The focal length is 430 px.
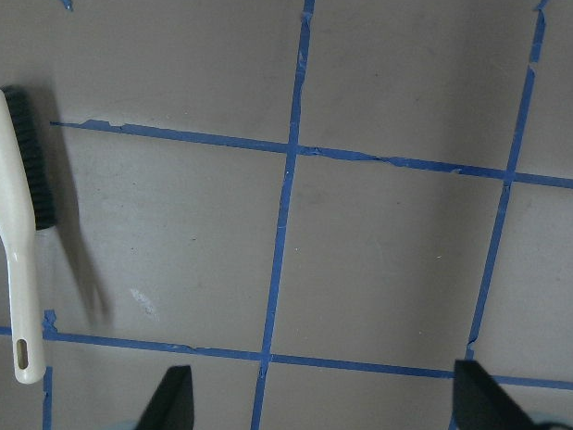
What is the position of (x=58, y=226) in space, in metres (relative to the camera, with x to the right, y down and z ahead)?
(-0.245, 0.013, 0.464)

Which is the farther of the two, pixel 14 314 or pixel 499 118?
pixel 499 118

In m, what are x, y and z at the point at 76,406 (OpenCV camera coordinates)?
(-0.247, 0.225, 0.504)

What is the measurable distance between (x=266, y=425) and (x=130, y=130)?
0.37 meters

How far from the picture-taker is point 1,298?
0.48m

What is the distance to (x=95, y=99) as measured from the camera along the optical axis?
0.44m

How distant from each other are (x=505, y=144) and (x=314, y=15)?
242 millimetres

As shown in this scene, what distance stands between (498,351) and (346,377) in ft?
0.59

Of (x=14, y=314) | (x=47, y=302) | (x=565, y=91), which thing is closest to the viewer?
(x=14, y=314)

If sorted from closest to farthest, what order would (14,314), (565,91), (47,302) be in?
1. (14,314)
2. (565,91)
3. (47,302)

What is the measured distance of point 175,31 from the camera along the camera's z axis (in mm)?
430

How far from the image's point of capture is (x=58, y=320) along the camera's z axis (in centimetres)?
48.4

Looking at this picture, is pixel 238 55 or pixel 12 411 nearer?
pixel 238 55

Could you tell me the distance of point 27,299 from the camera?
0.41m

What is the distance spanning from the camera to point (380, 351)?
50.0 cm

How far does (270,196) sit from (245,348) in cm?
17.9

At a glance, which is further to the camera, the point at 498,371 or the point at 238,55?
the point at 498,371

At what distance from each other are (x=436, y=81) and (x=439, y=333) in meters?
0.28

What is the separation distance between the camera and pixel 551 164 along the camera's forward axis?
0.46m

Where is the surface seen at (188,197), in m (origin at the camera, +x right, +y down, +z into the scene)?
(-0.105, -0.018, 0.461)

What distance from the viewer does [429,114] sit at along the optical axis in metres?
0.45

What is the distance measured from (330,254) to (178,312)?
183 mm

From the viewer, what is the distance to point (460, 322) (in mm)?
496
